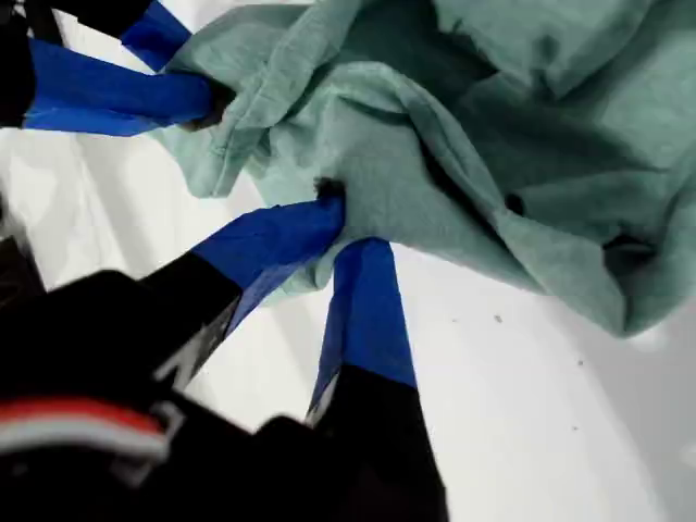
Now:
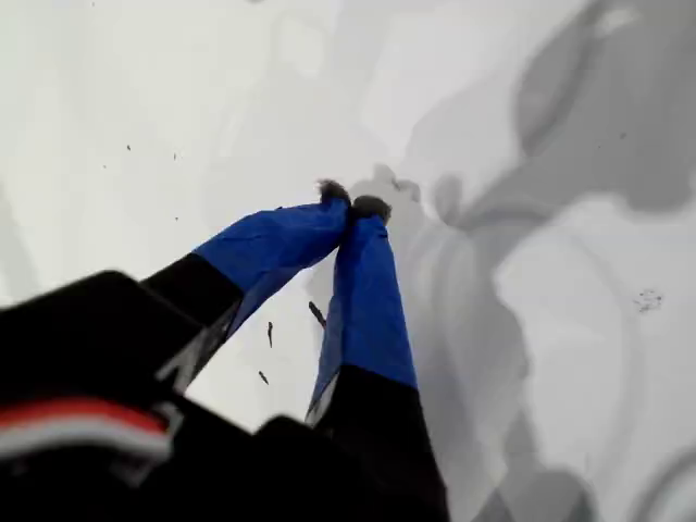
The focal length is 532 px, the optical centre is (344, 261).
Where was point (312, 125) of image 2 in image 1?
out of view
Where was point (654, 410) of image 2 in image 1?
out of view
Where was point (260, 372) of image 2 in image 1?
out of view
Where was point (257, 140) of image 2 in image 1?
out of view
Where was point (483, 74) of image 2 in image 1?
out of view
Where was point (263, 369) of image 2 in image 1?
out of view
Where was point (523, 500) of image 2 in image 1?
out of view
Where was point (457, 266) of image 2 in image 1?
out of view
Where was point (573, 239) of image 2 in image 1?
out of view
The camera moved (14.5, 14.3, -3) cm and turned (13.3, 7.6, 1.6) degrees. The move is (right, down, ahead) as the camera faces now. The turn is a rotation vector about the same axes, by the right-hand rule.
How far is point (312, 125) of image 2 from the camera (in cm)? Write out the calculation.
Same point in image 1: out of view, so can't triangulate
Estimated depth ≈ 21.0 cm
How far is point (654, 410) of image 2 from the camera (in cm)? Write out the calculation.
Same point in image 1: out of view, so can't triangulate
Estimated depth ≈ 16.2 cm
